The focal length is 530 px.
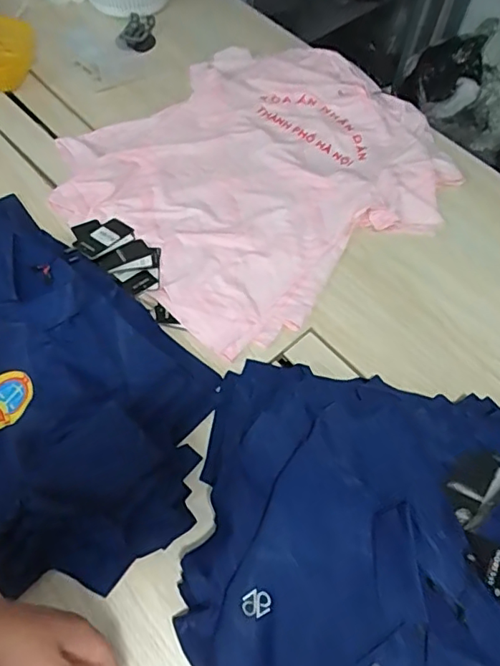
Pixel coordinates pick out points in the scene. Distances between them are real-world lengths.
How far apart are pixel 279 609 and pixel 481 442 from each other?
30.2 cm

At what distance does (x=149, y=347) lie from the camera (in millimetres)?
750

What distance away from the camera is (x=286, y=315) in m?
0.843

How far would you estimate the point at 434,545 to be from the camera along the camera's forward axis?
1.824 ft

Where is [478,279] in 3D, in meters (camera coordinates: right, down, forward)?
(0.391, -0.091, 0.909)

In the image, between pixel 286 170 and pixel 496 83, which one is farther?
pixel 496 83

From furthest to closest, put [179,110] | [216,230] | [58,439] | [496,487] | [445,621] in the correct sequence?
[179,110], [216,230], [58,439], [496,487], [445,621]

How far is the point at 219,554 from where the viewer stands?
0.592 m

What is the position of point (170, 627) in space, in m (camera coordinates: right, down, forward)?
(-0.094, 0.346, 0.624)

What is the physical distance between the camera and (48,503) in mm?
629

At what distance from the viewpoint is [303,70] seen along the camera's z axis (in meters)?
1.108

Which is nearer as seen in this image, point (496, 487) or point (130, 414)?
point (496, 487)

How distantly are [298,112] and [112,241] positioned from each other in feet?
1.528

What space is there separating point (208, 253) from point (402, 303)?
34.0cm

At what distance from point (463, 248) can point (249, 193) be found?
15.48 inches

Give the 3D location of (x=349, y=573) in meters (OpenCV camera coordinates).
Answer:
(0.103, 0.249, 0.547)

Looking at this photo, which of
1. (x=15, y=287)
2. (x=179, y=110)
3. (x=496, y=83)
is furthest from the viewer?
(x=496, y=83)

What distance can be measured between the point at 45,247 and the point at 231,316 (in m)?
0.304

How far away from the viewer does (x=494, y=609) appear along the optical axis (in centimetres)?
51.1

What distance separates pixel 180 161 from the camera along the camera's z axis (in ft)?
3.276

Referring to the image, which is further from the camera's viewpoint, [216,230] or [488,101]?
[488,101]

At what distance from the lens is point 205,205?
956mm

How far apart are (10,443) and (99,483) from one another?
0.428ft
